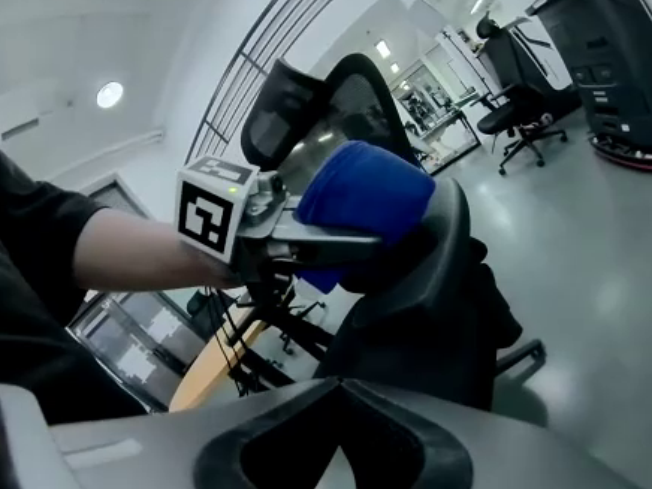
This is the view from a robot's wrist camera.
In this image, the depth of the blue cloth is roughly 185 millimetres.
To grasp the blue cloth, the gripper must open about 99 millimetres.
